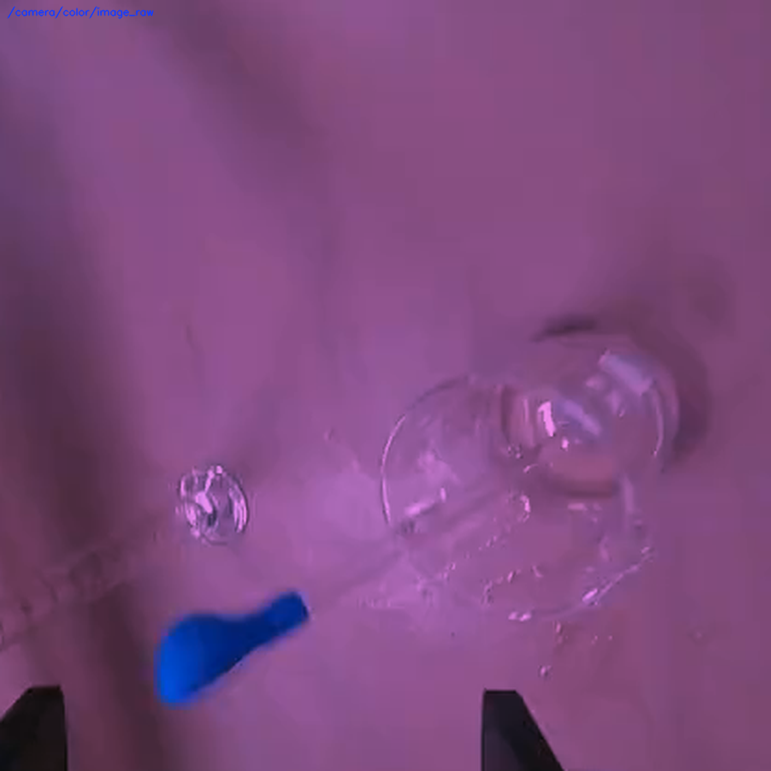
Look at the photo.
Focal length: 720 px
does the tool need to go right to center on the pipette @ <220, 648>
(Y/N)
N
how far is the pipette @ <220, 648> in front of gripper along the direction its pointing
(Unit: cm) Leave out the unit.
11.8
